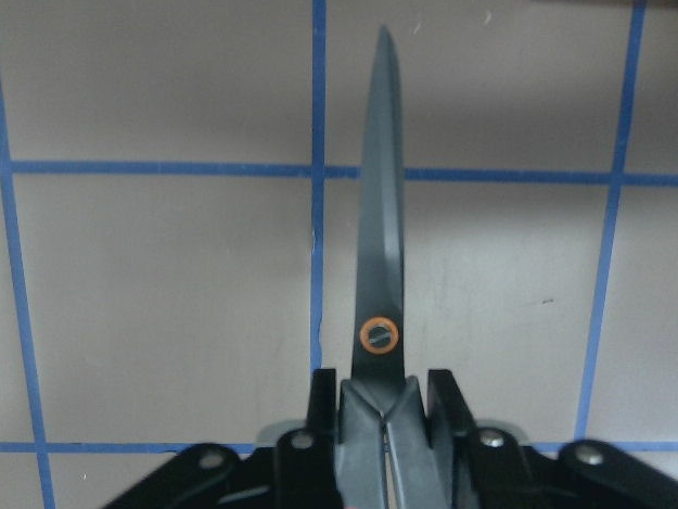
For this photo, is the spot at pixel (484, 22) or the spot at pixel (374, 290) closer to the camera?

the spot at pixel (374, 290)

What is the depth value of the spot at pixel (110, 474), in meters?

0.428 metres

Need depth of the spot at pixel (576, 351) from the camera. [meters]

0.424 metres

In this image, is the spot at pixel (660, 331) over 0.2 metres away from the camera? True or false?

true

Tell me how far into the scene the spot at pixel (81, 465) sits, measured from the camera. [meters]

0.426 metres

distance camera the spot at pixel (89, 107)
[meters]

0.377 metres

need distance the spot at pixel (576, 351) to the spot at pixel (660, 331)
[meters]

0.074 metres

